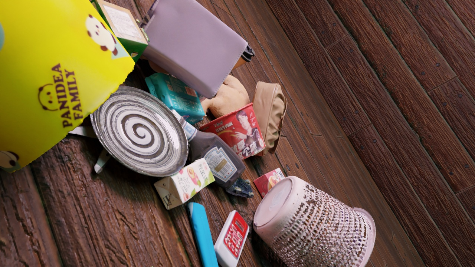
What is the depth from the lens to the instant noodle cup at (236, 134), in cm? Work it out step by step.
Opposite edges: (198, 129), (252, 104)
Actual span across the line of sight ≈ 13.7 cm
Span in pixels = sqrt((252 - 198)^2 + (129 - 104)^2) = 60 px
Focal length ≈ 340 px
Distance from the camera = focal length * actual span / span in pixels = 340 * 13.7 / 60 = 77.6 cm
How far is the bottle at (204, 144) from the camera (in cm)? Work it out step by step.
Opposite edges: (171, 110), (244, 170)
Actual span across the line of sight ≈ 19.1 cm
Span in pixels = sqrt((244 - 171)^2 + (170 - 110)^2) = 94 px
Distance from the camera = focal length * actual span / span in pixels = 340 * 19.1 / 94 = 69.1 cm
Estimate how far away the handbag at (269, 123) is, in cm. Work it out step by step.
Opposite edges: (262, 81), (262, 156)
Actual span across the line of sight ≈ 20.7 cm
Span in pixels = 156 - 81 = 75 px
Distance from the camera = focal length * actual span / span in pixels = 340 * 20.7 / 75 = 93.8 cm
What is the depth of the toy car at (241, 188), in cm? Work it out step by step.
Opposite edges: (225, 189), (253, 194)
Actual span across the line of sight ≈ 6.5 cm
Span in pixels = sqrt((253 - 225)^2 + (194 - 189)^2) = 28 px
Distance from the camera = focal length * actual span / span in pixels = 340 * 6.5 / 28 = 78.9 cm
